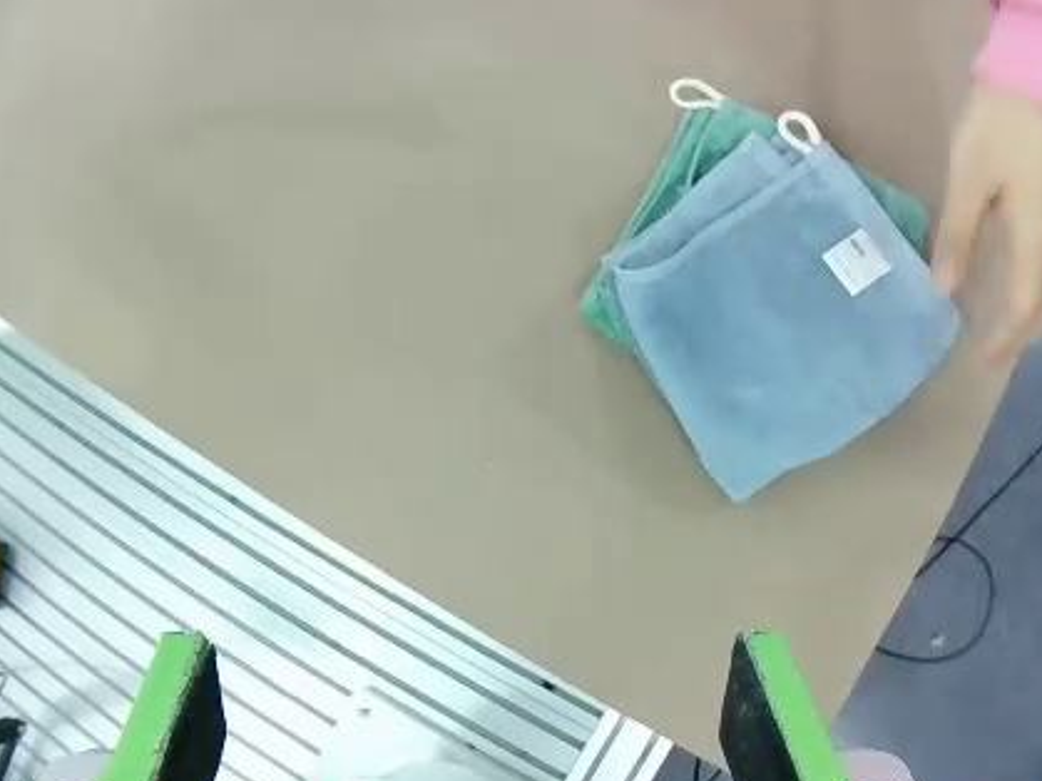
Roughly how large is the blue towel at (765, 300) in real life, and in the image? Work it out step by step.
Real size ≈ 17.7 cm
Edges: (687, 198), (864, 429)
Apparent size = √((864 − 687)² + (429 − 198)²) = 291 px
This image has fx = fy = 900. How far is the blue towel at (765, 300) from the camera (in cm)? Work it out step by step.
Depth = focal length × real size ÷ apparent size = 900 × 17.7 ÷ 291 = 54.7 cm
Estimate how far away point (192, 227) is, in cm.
62.8
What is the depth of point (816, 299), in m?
0.52
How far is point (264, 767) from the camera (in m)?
0.71
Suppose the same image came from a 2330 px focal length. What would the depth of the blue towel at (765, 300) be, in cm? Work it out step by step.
Depth = focal length × real size ÷ apparent size = 2330 × 17.7 ÷ 291 = 141.7 cm
